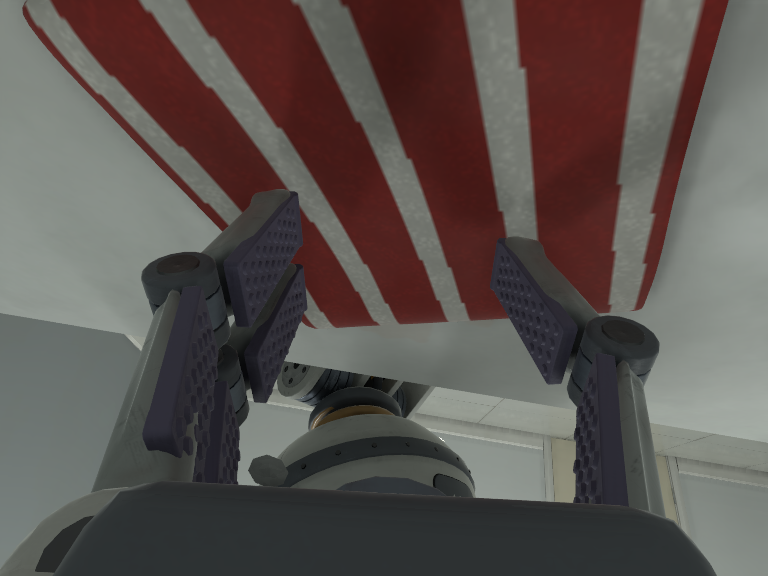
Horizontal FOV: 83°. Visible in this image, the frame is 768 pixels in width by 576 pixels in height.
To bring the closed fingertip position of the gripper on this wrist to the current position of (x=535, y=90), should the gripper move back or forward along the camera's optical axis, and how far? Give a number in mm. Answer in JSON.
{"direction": "back", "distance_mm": 29}

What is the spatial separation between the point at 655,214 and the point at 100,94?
163 mm

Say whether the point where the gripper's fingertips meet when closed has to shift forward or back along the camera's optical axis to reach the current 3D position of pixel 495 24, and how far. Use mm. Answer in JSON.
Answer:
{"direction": "back", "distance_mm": 41}

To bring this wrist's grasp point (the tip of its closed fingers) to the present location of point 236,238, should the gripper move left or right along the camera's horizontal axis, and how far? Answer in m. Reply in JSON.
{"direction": "left", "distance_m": 0.041}

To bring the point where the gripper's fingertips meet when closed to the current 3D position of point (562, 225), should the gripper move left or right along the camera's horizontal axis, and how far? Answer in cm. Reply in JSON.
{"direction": "right", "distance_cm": 5.3}

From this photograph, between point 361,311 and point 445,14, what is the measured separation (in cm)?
13.1

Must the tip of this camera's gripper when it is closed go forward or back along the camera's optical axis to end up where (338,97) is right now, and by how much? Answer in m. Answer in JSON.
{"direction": "back", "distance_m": 0.020}

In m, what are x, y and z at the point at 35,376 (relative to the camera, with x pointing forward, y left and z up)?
(1.612, 1.294, -0.329)

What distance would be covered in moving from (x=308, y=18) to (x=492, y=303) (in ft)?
0.41

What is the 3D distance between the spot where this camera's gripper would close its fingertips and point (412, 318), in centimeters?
6.9

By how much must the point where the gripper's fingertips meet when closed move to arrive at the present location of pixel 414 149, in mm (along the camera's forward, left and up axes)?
(-8, -3, 37)

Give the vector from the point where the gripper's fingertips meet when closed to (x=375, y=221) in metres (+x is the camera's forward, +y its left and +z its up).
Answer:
(0.021, 0.008, 0.021)

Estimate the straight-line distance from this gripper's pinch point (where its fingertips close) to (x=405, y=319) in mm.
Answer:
71

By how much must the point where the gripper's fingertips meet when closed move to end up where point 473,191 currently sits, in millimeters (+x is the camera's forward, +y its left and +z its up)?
(2, -22, 28)

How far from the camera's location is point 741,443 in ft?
8.24

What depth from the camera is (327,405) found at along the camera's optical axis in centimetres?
65.1

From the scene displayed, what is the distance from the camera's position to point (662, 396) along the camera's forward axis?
261mm

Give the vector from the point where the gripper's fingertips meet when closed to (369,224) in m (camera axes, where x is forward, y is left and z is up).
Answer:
(0.023, 0.011, 0.020)

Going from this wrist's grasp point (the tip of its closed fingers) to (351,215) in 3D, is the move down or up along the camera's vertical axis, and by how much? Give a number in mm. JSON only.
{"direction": "up", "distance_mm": 23}

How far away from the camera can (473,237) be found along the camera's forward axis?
0.15 m
